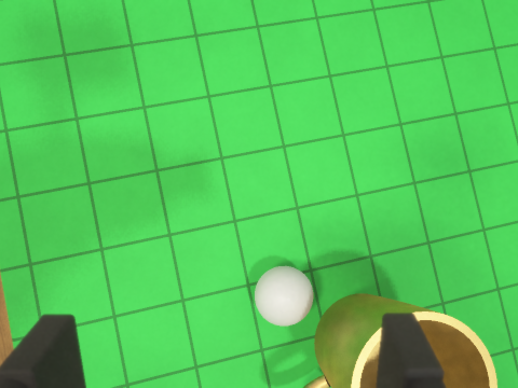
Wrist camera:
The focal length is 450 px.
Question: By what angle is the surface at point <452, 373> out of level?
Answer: approx. 88 degrees

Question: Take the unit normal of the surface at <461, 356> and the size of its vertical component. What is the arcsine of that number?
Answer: approx. 1 degree

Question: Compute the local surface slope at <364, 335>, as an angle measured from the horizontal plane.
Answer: approx. 90 degrees

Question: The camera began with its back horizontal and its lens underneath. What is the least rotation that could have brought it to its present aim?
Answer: approx. 7 degrees

